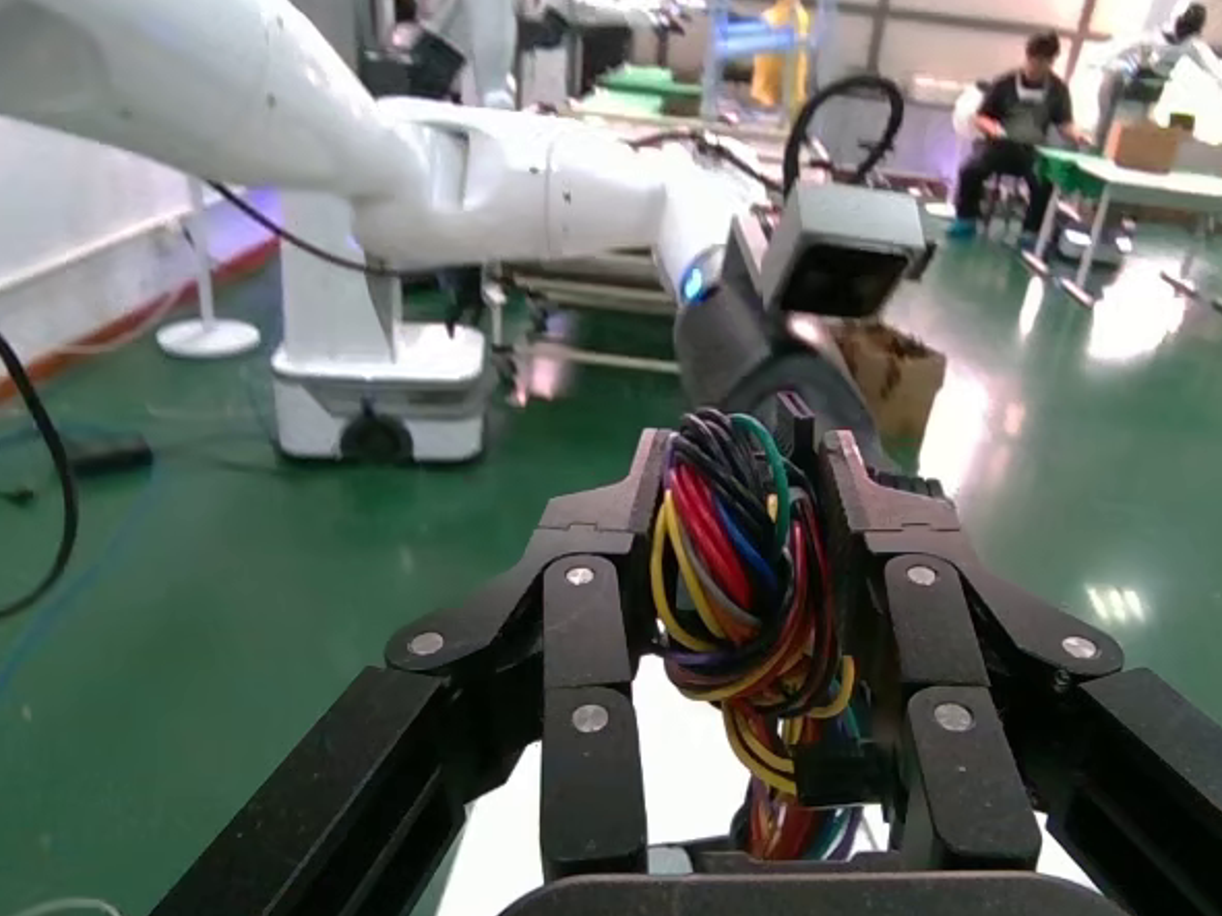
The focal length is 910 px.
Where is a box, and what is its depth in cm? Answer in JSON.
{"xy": [1144, 143], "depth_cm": 515.8}
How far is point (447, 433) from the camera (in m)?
2.68
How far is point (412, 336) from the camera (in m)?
2.75
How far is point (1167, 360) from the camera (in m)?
4.20
